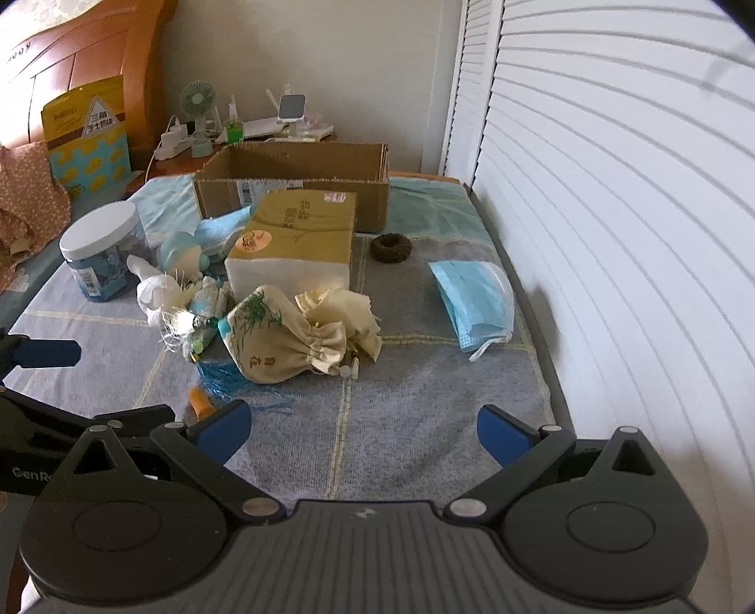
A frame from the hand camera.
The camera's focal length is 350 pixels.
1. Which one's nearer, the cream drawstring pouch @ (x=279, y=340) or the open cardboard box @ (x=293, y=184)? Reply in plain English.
When the cream drawstring pouch @ (x=279, y=340) and the open cardboard box @ (x=293, y=184) are compared by distance to the camera, the closer is the cream drawstring pouch.
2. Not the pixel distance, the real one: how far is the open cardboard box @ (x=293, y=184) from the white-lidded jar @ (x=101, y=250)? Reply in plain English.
Taking depth into account, the open cardboard box @ (x=293, y=184) and the white-lidded jar @ (x=101, y=250) are 21.1 cm apart.
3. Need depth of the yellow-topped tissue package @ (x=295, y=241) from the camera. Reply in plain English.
Looking through the camera, the yellow-topped tissue package @ (x=295, y=241) is about 26.4 cm away.
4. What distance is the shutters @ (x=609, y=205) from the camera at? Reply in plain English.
The estimated depth of the shutters @ (x=609, y=205) from the camera is 19.9 cm.
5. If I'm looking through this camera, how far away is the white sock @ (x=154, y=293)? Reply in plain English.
The white sock @ (x=154, y=293) is at a depth of 25.0 cm.
